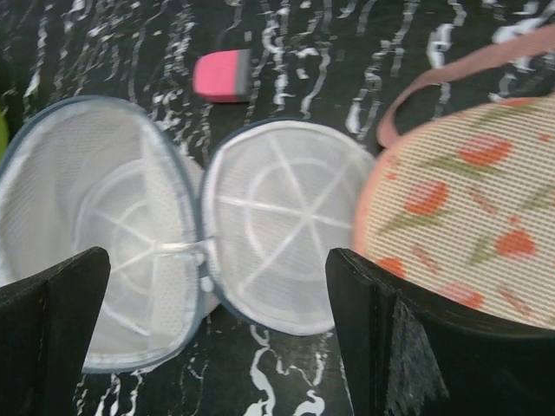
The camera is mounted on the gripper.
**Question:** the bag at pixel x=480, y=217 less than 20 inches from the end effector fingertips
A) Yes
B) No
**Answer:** A

